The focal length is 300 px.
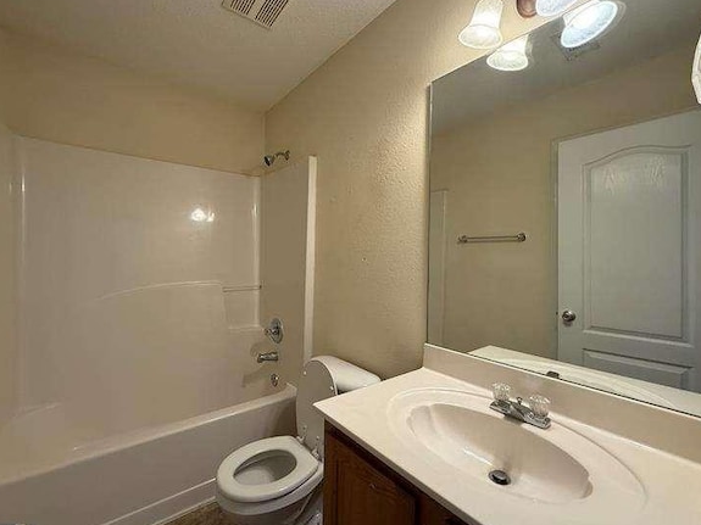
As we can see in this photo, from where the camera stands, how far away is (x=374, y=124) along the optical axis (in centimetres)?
140

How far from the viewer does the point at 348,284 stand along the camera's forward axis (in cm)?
154

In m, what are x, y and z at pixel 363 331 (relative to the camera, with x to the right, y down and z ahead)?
(0.06, 0.33, 1.45)

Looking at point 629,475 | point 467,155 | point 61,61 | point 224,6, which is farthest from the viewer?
point 61,61

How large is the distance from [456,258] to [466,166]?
13.4 inches

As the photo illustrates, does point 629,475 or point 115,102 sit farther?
point 115,102

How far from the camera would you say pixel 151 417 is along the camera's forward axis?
1.83m

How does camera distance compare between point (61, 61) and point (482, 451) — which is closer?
point (482, 451)

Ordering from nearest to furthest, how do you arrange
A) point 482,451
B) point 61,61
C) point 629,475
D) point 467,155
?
point 629,475
point 482,451
point 467,155
point 61,61

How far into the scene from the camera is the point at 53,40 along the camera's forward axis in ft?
5.04

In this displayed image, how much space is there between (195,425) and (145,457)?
0.22 meters

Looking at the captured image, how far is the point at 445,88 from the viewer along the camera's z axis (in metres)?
1.13

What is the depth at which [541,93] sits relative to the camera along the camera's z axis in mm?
955

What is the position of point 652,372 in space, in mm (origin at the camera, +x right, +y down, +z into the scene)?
(719, 262, 760)

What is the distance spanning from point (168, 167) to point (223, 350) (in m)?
1.29

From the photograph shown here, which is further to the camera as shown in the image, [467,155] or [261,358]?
[261,358]

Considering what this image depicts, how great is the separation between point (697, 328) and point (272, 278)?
1.97m

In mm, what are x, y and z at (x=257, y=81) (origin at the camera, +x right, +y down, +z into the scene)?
(-602, -1169, 1921)

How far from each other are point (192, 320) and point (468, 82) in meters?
2.03

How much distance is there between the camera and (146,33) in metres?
1.49

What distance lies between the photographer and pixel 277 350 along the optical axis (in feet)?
6.70

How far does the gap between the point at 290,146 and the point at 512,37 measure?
1.40 metres

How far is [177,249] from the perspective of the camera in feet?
6.53
